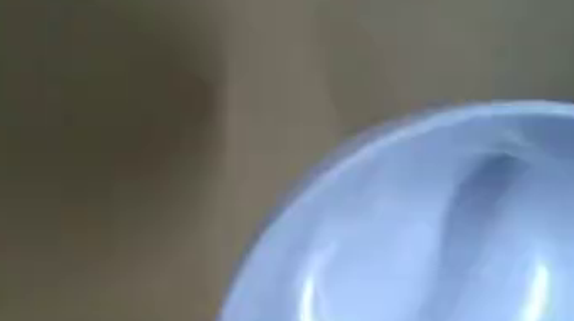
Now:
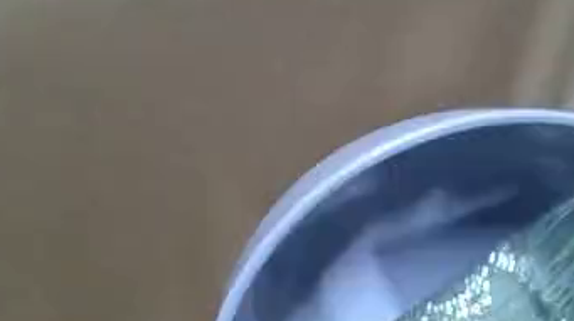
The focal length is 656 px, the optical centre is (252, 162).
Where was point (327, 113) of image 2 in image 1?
[396, 19]
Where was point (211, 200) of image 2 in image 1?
[328, 97]
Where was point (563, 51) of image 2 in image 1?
out of view
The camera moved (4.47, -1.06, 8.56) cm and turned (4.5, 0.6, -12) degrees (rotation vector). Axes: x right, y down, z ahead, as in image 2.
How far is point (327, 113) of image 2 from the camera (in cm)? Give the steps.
Same point in image 1: (396, 19)
Lens distortion: small
With the camera's turn undone = (396, 19) rotated by (-4.5, -0.6, 12) degrees = (408, 104)
Parallax in x = 408 - 327 = 81 px
Pixels from centre = 408 - 252 = 156 px
Depth = (focal length × move right - pixels from centre × move ahead) / parallax = (656 × 4.47 - 156 × 8.56) / 81 = (2932.32 - 1335.36) / 81 = 1596.96 / 81 = 19.7 cm
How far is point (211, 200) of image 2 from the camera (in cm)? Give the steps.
Same point in image 1: (328, 97)
Lens distortion: small
With the camera's turn undone = (328, 97) rotated by (-4.5, -0.6, 12) degrees = (327, 165)
Parallax in x = 327 - 211 = 116 px
Pixels from centre = 327 - 252 = 75 px
Depth = (focal length × move right - pixels from centre × move ahead) / parallax = (656 × 4.47 - 75 × 8.56) / 116 = (2932.32 - 642) / 116 = 2290.32 / 116 = 19.7 cm
